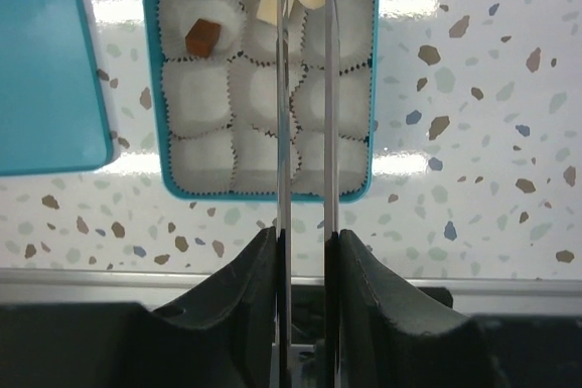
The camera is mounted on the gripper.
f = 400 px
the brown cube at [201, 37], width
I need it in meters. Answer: 0.023 meters
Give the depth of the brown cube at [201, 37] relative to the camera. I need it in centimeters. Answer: 33.4 centimeters
